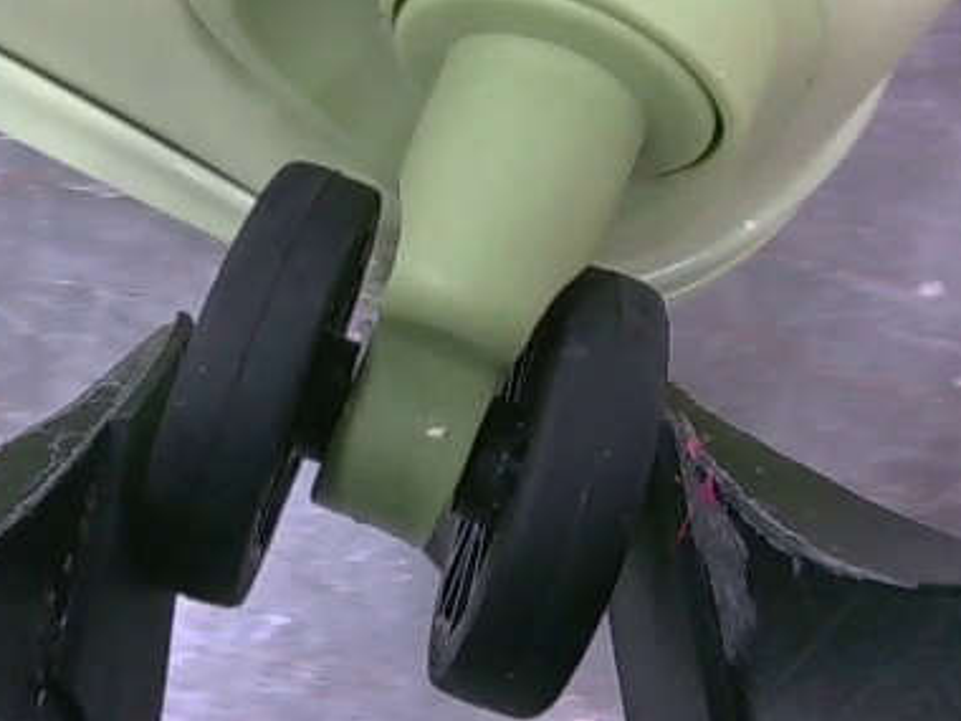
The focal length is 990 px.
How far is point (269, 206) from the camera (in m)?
0.11
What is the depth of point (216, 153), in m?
0.17
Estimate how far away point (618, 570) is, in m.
0.10
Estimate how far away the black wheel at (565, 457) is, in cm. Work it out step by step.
Physical size ~ 4.8 cm
Endpoints: (473, 704), (631, 282)
Apparent size = sqrt((631 - 473)**2 + (704 - 282)**2) = 451 px
Depth = focal length * physical size / apparent size = 990 * 4.8 / 451 = 10.5 cm
